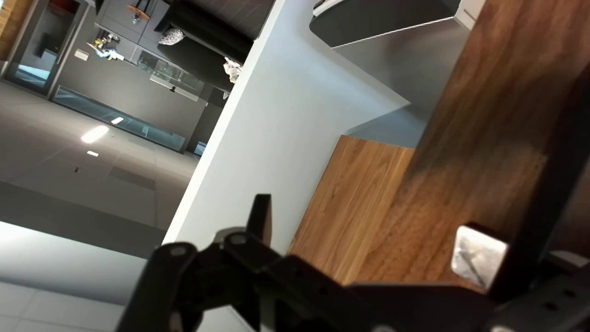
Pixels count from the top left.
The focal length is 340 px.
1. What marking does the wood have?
It has streaky grain lines in lighter and darker brown.
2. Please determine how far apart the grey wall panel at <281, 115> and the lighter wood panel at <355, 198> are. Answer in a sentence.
The distance of the grey wall panel at <281, 115> from the lighter wood panel at <355, 198> is about 0.30 m.
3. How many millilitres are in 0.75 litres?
750 millilitres
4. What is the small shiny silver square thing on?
The dark brown wood surface
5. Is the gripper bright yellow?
No, it's black
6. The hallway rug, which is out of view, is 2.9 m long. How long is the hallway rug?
2.9 m
